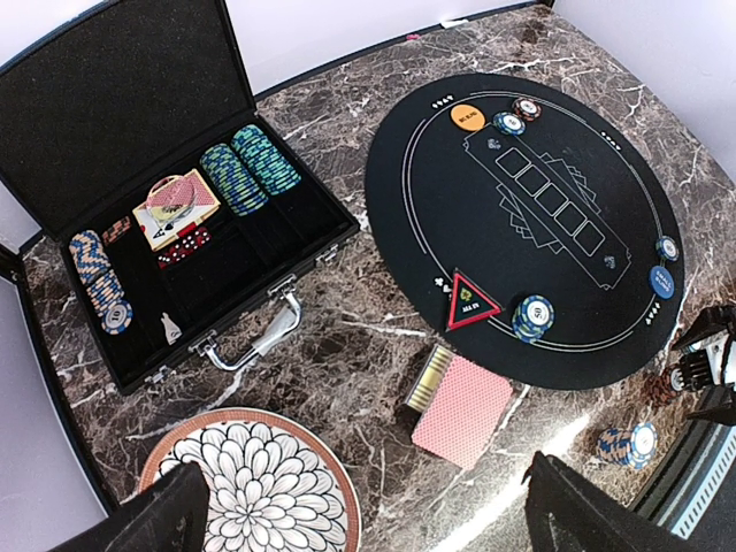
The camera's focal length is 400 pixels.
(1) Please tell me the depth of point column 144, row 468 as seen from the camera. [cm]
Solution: 29.4cm
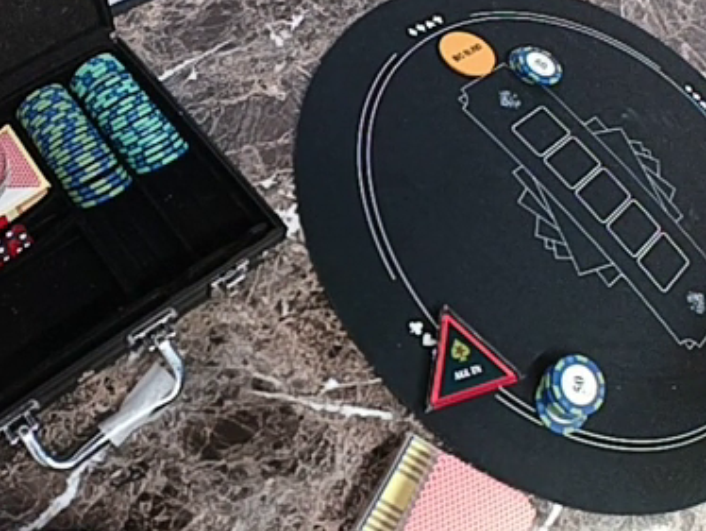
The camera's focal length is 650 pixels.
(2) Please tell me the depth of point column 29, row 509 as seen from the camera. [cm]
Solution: 31.8cm
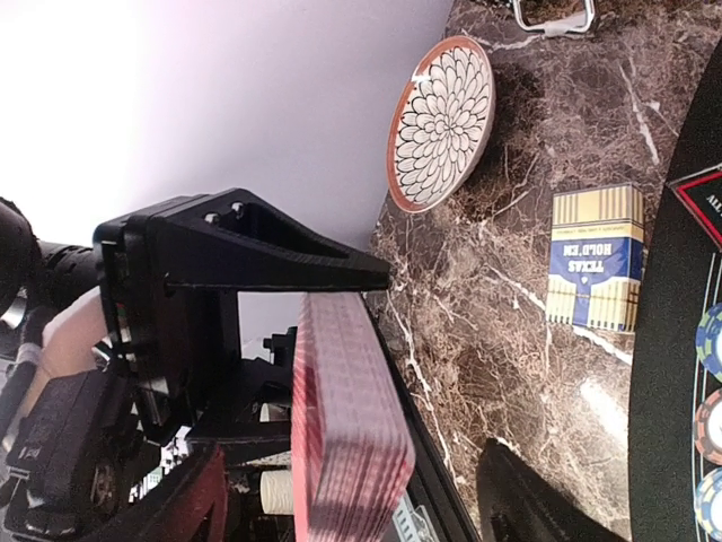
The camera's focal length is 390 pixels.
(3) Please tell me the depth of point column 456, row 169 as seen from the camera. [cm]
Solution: 38.2cm
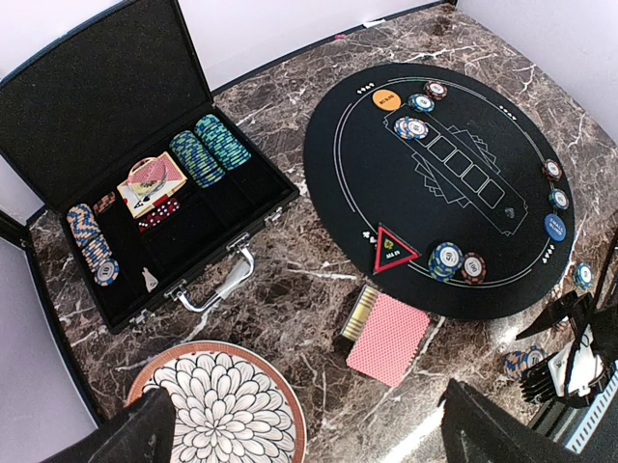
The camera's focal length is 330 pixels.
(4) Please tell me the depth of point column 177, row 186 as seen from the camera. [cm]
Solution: 42.7cm
